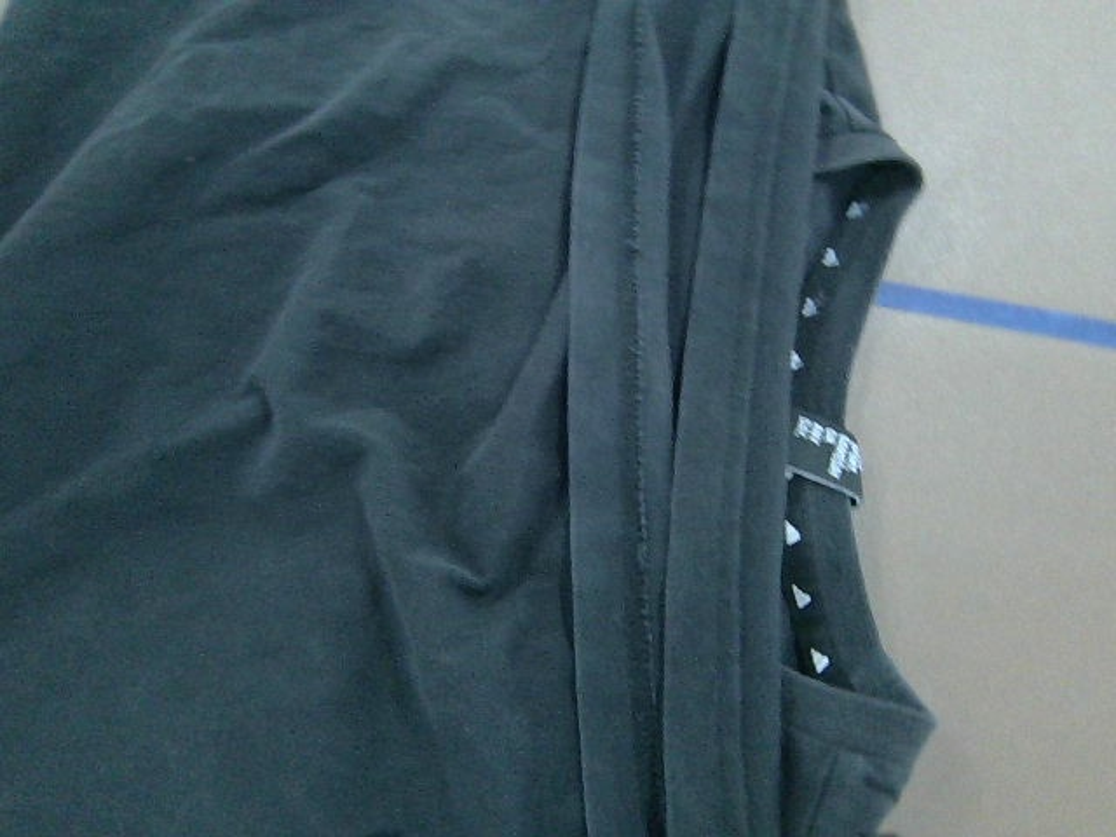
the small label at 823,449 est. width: 2.2 centimeters
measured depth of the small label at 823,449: 25.0 centimeters
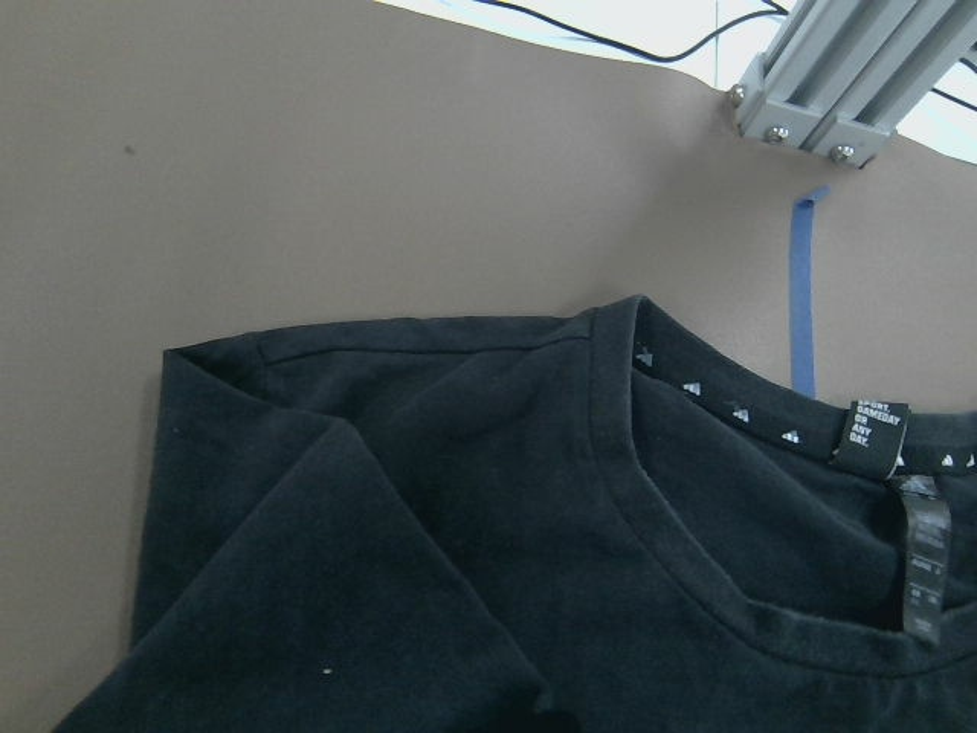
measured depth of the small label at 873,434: 26.9 centimeters
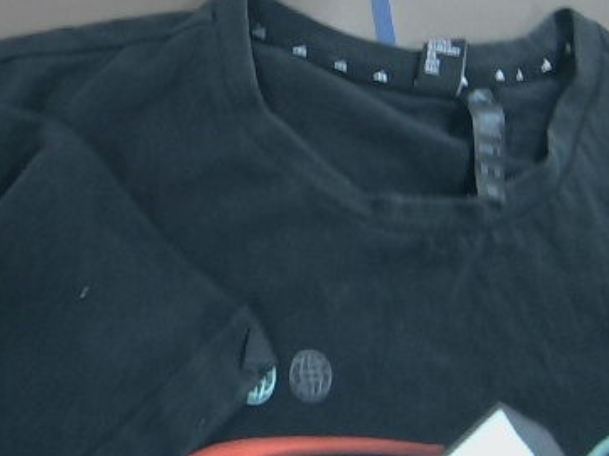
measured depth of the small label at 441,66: 38.0 centimeters
